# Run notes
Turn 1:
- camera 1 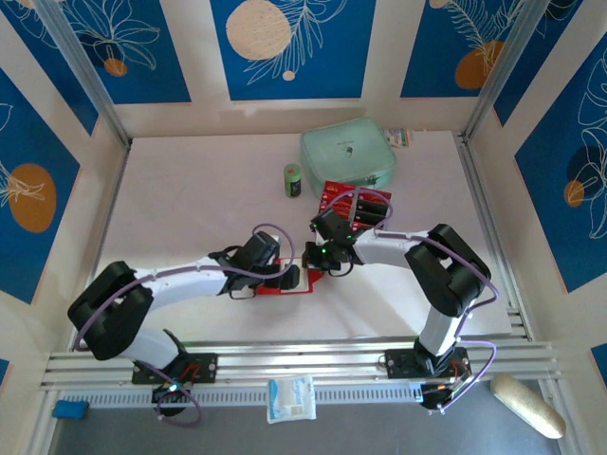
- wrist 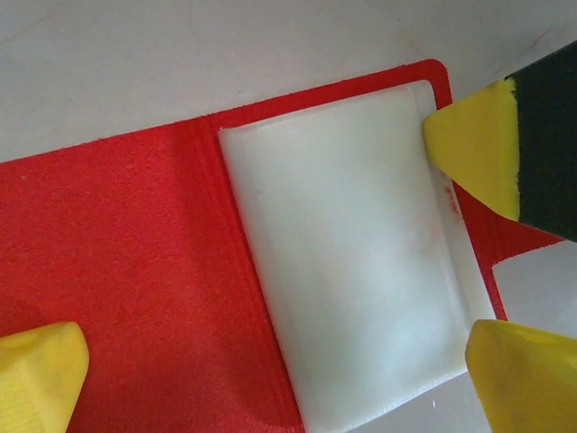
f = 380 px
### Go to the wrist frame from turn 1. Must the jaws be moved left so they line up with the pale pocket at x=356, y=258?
No.

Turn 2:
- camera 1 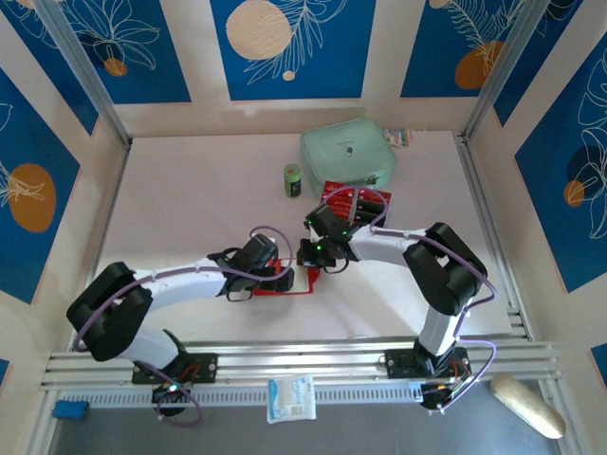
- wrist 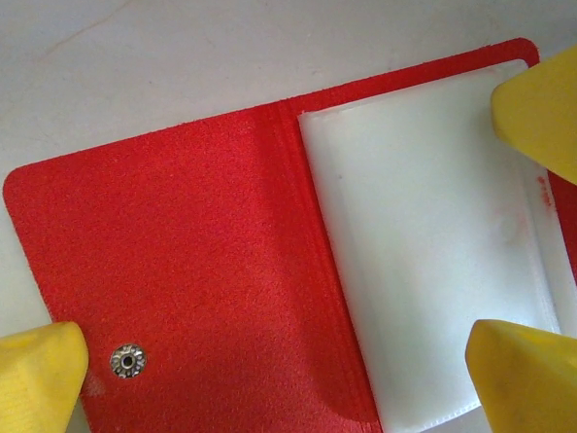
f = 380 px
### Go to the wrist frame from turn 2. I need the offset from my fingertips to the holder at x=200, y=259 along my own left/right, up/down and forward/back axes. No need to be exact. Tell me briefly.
Go 0.02 m left, 0.01 m up and 0.02 m forward.

